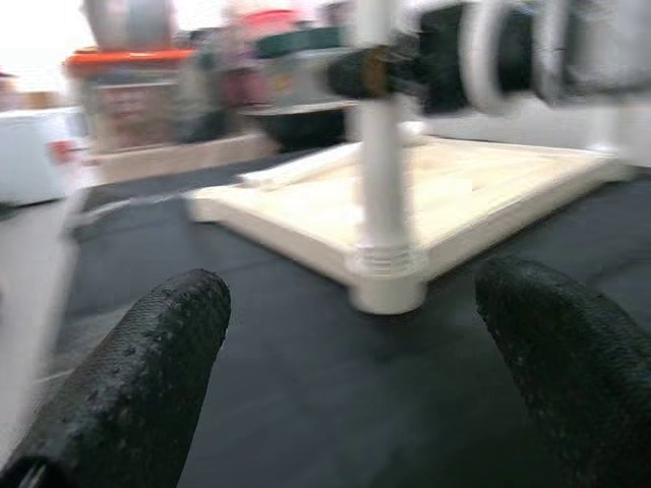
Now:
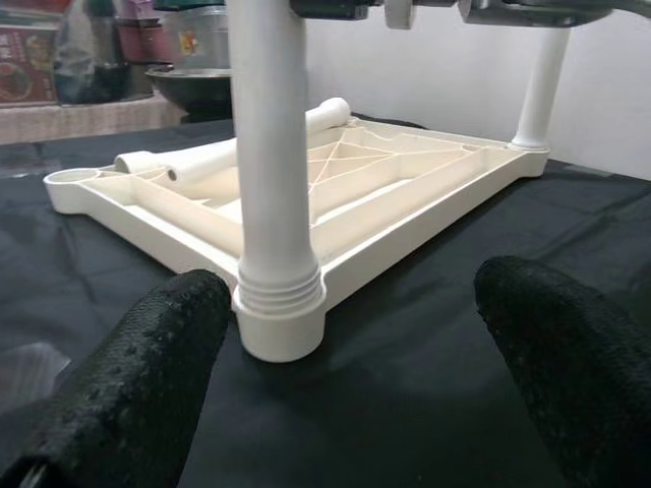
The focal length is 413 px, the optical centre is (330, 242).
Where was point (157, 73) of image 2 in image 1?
[253, 113]
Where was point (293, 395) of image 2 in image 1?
[397, 341]
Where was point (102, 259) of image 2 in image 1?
[231, 253]
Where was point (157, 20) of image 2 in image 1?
[252, 68]
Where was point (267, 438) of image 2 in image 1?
[379, 368]
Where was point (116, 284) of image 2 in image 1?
[245, 269]
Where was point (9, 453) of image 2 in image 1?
hidden
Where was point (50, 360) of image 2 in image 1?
hidden
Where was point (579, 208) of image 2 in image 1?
out of view
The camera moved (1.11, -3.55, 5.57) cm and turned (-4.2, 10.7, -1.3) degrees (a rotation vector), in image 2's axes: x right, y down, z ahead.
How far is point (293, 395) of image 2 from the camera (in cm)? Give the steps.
Match in image 1: (397, 341)
Lens distortion: small
Corrected for the turn = (397, 341) rotated by (4.2, -10.7, 1.3) degrees = (317, 309)
Shift in y = 309 − 395 = -86 px
Pixels from centre = 309 − 242 = 67 px
Depth = (focal length × move down − pixels from centre × move ahead) / shift = (413 × (-3.55) − 67 × 5.57) / (-86) = (-1466.15 − 373.19) / (-86) = -1839.34 / (-86) = 21.4 cm
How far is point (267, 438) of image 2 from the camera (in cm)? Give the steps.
Match in image 1: (379, 368)
Lens distortion: small
Corrected for the turn = (379, 368) rotated by (4.2, -10.7, 1.3) degrees = (299, 335)
Shift in y = 335 − 438 = -103 px
Pixels from centre = 335 − 242 = 93 px
Depth = (focal length × move down − pixels from centre × move ahead) / shift = (413 × (-3.55) − 93 × 5.57) / (-103) = (-1466.15 − 518.01) / (-103) = -1984.16 / (-103) = 19.3 cm
